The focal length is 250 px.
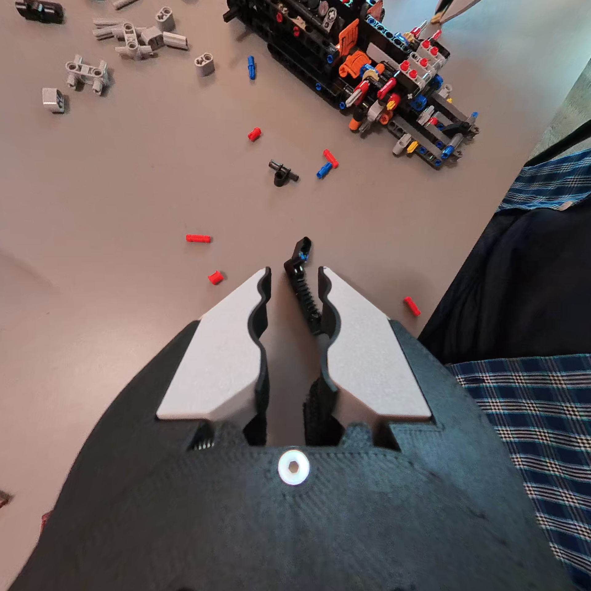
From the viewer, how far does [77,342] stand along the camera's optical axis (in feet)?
0.494

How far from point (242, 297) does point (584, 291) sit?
0.739ft

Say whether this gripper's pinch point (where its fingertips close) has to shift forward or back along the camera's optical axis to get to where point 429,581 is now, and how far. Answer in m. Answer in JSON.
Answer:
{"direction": "back", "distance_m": 0.115}

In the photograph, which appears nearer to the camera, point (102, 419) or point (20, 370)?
point (102, 419)

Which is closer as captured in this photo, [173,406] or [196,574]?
[196,574]

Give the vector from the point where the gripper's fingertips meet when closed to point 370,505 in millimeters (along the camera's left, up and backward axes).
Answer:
(-13, -53, 107)

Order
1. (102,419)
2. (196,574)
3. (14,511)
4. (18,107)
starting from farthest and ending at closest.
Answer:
1. (18,107)
2. (14,511)
3. (102,419)
4. (196,574)

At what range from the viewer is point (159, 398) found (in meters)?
0.066

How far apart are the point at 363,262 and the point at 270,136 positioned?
0.398 feet

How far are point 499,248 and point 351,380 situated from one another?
0.256 metres

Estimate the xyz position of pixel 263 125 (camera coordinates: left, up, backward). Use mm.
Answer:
(25, 133, -193)

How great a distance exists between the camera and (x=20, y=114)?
0.549 ft

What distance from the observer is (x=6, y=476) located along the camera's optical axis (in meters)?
0.135

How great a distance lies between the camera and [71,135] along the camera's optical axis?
170 mm

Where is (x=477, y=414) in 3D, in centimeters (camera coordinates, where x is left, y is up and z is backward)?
(-4.6, -3.0, -6.2)

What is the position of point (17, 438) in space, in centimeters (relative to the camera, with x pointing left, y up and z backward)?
(15.5, -8.0, -13.9)

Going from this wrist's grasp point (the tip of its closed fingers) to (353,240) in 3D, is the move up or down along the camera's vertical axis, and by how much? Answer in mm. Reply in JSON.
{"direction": "up", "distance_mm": 26}

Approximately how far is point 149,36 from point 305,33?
0.115 metres

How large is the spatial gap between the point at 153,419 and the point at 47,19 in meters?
0.294

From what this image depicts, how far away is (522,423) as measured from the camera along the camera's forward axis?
18.0 centimetres

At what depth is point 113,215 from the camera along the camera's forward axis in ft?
0.544

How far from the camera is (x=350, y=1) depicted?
18.0 centimetres

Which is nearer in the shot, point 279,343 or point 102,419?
point 102,419

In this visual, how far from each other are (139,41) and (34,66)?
0.074 metres

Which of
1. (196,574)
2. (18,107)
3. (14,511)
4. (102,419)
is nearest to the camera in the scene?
(196,574)

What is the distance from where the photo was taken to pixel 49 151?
0.545 feet

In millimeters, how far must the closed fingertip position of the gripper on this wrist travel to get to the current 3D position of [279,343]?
52
